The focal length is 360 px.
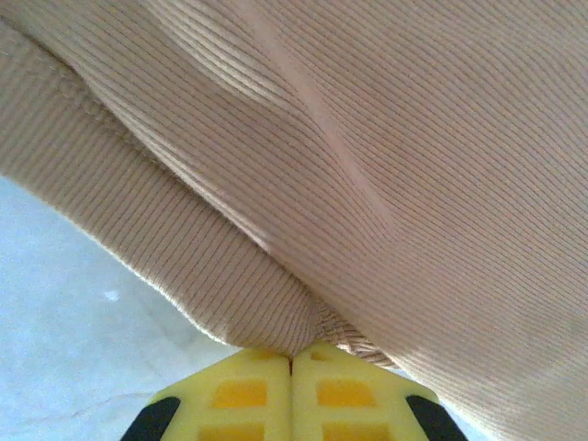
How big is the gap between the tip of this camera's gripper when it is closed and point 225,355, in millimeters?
20

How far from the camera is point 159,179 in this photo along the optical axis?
0.244 ft

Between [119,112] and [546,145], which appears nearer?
[119,112]

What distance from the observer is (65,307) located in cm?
8.9

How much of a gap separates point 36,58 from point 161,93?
2.4cm

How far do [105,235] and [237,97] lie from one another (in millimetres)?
39

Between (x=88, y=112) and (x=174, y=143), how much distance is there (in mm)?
18

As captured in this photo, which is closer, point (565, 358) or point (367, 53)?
point (367, 53)

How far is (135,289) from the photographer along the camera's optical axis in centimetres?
9.1

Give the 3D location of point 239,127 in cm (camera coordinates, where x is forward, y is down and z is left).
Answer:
(7.1, -1.9, 1.0)

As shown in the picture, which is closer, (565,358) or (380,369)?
(380,369)

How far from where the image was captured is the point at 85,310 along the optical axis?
0.295ft

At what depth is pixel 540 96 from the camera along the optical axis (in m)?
0.085

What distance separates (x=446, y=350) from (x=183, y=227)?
2.92 inches

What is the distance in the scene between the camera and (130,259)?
0.075m

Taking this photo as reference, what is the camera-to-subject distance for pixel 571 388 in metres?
0.109

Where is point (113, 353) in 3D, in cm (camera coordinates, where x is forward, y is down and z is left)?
(9.4, 3.5, 4.6)

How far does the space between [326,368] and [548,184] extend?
0.242 feet

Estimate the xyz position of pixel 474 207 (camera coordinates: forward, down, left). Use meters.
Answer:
(0.090, -0.004, -0.047)

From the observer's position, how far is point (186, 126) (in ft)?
0.226

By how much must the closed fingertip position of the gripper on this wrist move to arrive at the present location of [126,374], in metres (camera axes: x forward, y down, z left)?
(0.004, 0.006, 0.045)

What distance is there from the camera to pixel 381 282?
0.283ft

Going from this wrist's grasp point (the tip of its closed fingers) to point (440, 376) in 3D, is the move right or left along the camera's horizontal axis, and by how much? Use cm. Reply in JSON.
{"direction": "right", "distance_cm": 4.0}

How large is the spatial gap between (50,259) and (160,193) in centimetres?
3.5
